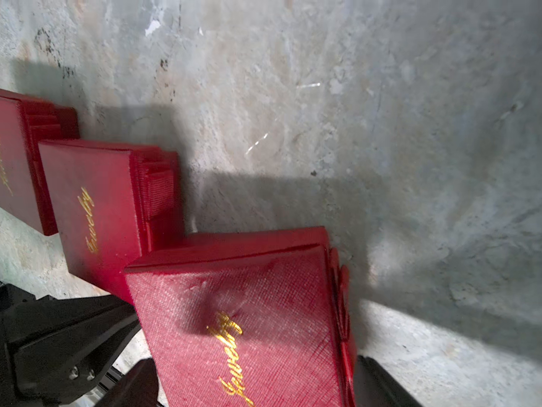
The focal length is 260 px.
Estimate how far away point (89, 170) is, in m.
0.138
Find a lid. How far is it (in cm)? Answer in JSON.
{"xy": [273, 358], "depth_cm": 10.6}
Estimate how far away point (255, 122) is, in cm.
11.9
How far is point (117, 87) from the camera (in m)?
0.157
